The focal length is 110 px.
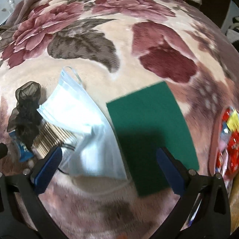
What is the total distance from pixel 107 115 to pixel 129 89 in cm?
5.5

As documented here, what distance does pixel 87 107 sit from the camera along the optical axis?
0.482 feet

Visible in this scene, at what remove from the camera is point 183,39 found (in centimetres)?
22.7

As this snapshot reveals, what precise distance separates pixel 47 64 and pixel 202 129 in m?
0.369

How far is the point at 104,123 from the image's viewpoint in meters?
0.138

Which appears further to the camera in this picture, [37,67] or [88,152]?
[37,67]

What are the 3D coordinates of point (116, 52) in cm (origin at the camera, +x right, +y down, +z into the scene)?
(-0.4, -14.5, 21.4)

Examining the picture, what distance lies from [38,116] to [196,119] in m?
0.243

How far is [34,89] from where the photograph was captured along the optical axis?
148 millimetres

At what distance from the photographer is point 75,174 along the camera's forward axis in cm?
15.0

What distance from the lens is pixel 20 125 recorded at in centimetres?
12.0

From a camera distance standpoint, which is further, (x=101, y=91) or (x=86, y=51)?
(x=86, y=51)

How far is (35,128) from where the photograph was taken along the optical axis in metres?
0.135

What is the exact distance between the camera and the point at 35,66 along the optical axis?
23.1 centimetres

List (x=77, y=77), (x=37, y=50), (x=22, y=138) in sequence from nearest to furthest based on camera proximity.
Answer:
(x=22, y=138) < (x=77, y=77) < (x=37, y=50)

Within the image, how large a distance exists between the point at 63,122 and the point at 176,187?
0.150 meters

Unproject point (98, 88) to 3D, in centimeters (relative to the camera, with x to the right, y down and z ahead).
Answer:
(-3.4, -5.1, 18.0)

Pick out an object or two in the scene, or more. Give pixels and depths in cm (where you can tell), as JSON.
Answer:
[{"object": "candy dish", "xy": [213, 139]}, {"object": "face mask", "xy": [89, 131], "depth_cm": 13.1}]
